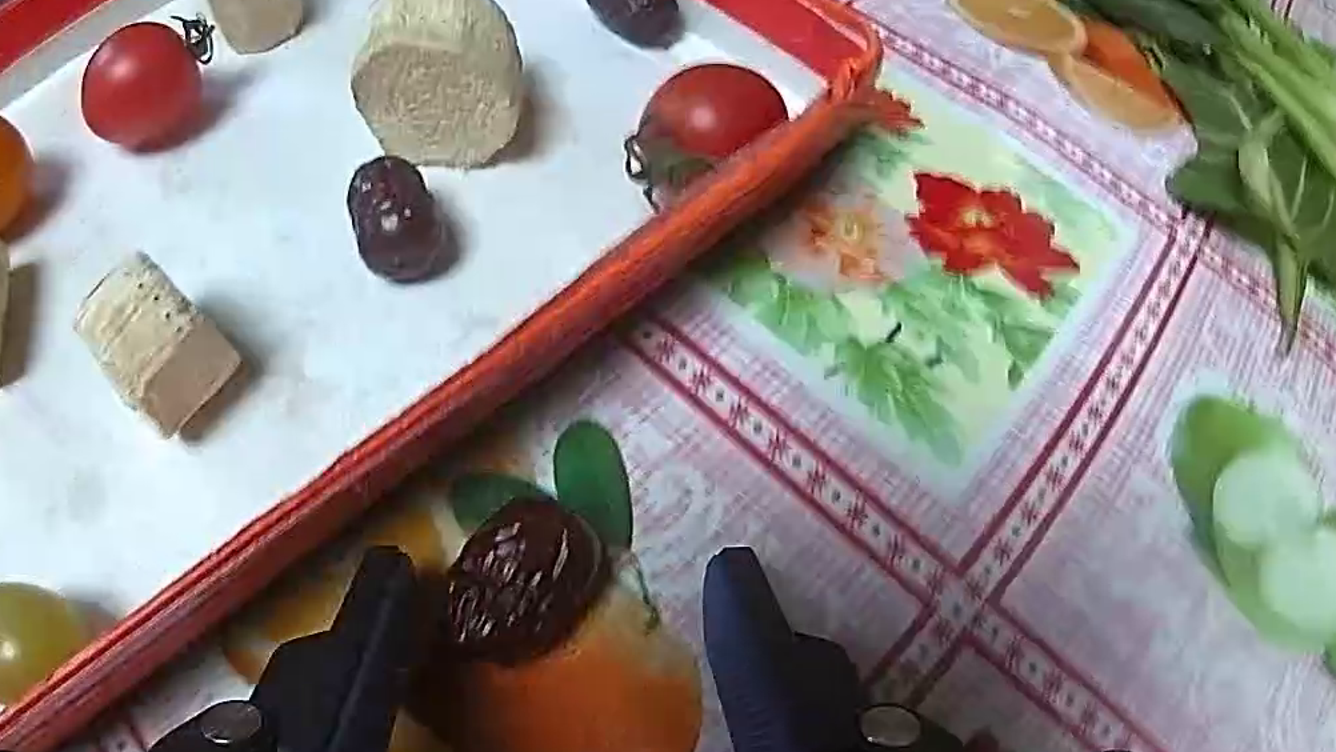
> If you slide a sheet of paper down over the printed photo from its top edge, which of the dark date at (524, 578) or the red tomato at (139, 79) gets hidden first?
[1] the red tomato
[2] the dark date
[1] the red tomato
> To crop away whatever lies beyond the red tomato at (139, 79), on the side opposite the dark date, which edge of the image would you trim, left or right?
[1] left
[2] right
[1] left
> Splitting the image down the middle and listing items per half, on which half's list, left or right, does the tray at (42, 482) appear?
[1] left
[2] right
[1] left
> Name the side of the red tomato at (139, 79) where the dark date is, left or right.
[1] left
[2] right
[2] right
